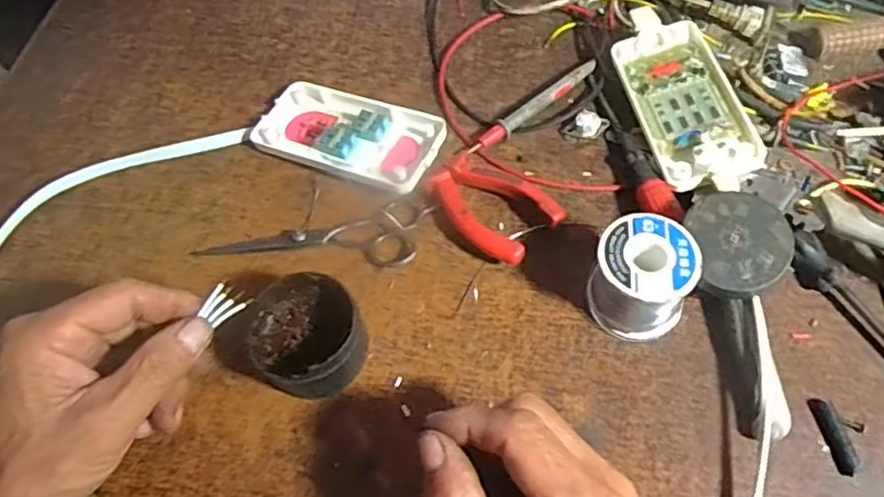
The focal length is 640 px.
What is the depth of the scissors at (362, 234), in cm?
39.7
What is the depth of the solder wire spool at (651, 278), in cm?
35.3
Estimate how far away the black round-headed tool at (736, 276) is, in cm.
34.6
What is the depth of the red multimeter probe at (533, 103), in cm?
45.2
